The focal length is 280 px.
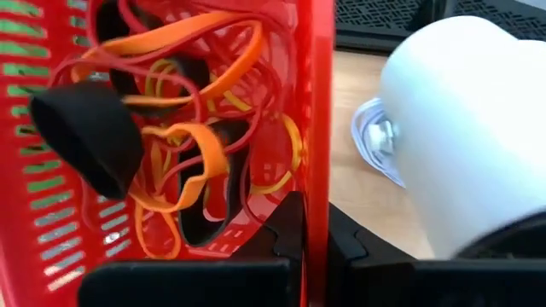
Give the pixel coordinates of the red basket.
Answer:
[171,128]

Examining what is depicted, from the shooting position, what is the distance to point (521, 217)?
9.6 cm

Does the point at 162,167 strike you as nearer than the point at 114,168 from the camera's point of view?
No

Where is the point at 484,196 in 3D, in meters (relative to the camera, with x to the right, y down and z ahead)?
(0.085, 0.017, 0.110)

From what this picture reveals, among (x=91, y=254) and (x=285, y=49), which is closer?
(x=285, y=49)

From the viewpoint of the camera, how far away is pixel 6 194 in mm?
123

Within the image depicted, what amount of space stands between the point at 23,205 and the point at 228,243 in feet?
0.329

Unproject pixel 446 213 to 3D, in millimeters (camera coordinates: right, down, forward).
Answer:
(81, 28, 128)

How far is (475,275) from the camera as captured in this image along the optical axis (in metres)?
0.034

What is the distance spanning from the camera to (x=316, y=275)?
7.0cm

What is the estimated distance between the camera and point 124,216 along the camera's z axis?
0.172m

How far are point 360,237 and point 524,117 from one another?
0.322 feet

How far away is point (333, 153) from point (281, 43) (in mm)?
169

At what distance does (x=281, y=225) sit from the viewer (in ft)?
0.240

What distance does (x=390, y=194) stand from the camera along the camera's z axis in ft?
0.898

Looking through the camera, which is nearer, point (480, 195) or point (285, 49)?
point (480, 195)

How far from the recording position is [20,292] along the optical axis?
12.6 centimetres

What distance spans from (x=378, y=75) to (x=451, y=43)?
0.129m
